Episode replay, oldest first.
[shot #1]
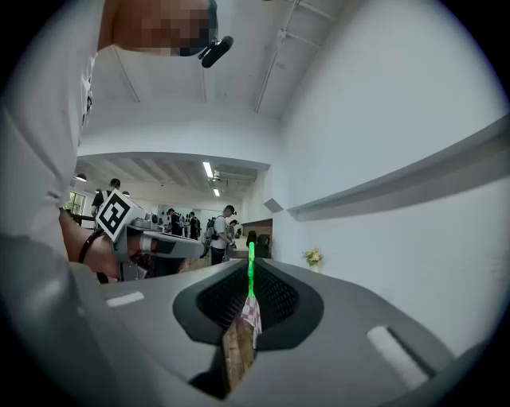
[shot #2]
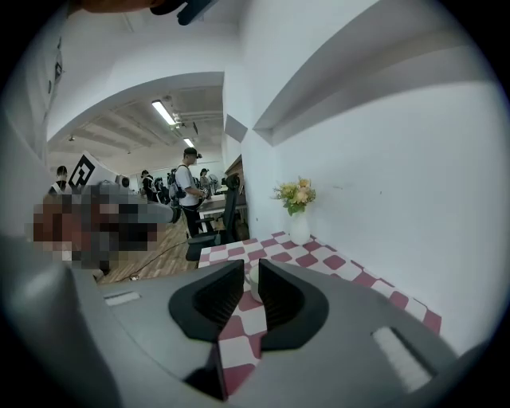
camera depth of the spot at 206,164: 4.93 m
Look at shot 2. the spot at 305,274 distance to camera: 0.08 m
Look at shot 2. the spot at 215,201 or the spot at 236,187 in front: the spot at 236,187
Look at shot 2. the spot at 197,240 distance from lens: 1.05 m
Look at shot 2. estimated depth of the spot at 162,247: 1.99 m
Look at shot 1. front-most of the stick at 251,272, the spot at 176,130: the stick at 251,272
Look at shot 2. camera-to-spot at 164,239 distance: 2.34 m
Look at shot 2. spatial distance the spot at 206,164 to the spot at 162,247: 3.90 m
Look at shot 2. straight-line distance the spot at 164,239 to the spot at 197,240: 2.08 m
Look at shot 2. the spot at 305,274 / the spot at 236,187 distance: 1.14 m
